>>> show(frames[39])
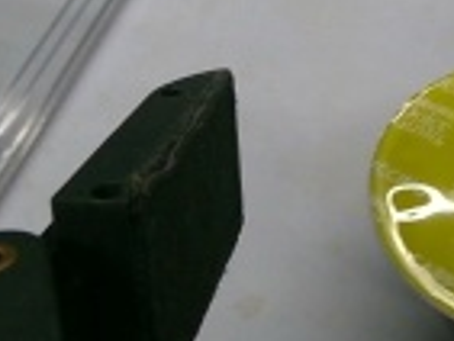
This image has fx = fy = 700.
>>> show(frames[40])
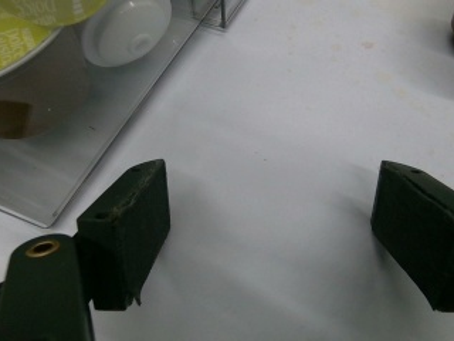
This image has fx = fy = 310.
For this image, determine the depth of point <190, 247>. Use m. 0.103
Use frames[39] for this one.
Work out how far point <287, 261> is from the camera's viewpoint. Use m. 0.157
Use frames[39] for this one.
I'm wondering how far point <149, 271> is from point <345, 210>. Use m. 0.092
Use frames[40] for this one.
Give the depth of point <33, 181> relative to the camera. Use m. 0.116
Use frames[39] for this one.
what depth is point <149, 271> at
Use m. 0.076
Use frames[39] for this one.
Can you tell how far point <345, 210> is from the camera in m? 0.161
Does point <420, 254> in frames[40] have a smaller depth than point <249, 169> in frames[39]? Yes
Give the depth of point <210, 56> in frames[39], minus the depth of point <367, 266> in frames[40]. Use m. 0.096
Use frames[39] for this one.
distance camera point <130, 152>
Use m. 0.082
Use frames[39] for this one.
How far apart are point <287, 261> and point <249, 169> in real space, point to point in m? 0.026
